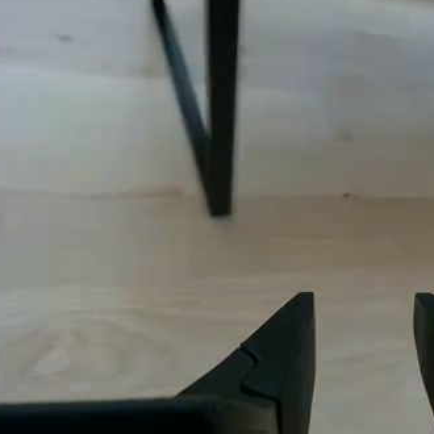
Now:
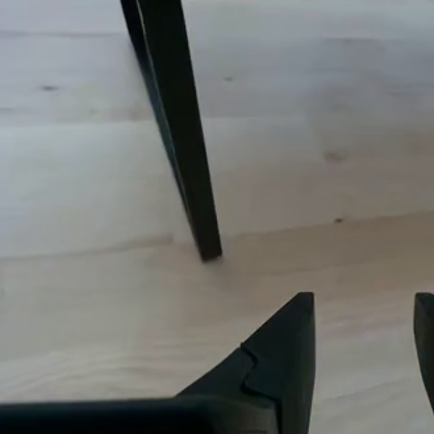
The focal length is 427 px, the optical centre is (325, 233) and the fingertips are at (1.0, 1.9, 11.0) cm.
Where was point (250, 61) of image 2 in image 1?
[267, 40]
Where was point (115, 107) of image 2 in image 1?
[129, 63]
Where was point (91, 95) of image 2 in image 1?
[106, 49]
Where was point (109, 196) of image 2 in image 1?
[119, 146]
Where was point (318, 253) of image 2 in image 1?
[324, 222]
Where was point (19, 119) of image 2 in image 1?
[33, 61]
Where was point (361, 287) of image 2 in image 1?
[362, 259]
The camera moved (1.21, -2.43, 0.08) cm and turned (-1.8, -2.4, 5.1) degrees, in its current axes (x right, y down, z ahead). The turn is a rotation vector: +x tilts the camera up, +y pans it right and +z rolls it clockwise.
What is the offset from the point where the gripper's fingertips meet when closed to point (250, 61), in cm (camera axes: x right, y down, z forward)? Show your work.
In image 1: (267, 40)
Lens distortion: small
Without the rotation = (267, 40) rotated by (1.8, 2.4, -5.1) degrees = (267, 30)
Parallax in y = 30 - 61 = -31 px
Pixels from centre = 30 - 233 = -203 px
Depth = (focal length × move down - pixels from centre × move ahead) / parallax = (427 × (-2.43) - (-203) × 0.08) / (-31) = (-1037.61 - (-16.24)) / (-31) = -1021.37 / (-31) = 32.9 cm
Right of the camera = (x - centre x) × depth / focal length = (250 - 325) × 32.9 / 427 = -5.8 cm
Down from the camera = (y - centre y) × depth / focal length = (61 - 233) × 32.9 / 427 = -13.3 cm
From the fingertips = (right, down, depth) - fingertips = (-5.8, -13.3, 32.9) - (1.0, 1.9, 11.0) = (-6.8, -15.2, 21.9) cm
Between the fingers? no
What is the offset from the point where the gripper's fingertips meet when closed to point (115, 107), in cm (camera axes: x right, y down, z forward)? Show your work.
In image 1: (129, 63)
Lens distortion: small
Without the rotation = (129, 63) rotated by (1.8, 2.4, -5.1) degrees = (133, 68)
Parallax in y = 68 - 107 = -39 px
Pixels from centre = 68 - 233 = -165 px
Depth = (focal length × move down - pixels from centre × move ahead) / parallax = (427 × (-2.43) - (-165) × 0.08) / (-39) = (-1037.61 - (-13.2)) / (-39) = -1024.41 / (-39) = 26.3 cm
Right of the camera ≈ -13.1 cm
Down from the camera ≈ -7.9 cm
From the fingertips = (right, down, depth) - fingertips = (-13.1, -7.9, 26.3) - (1.0, 1.9, 11.0) = (-14.1, -9.8, 15.3) cm
Between the fingers? no
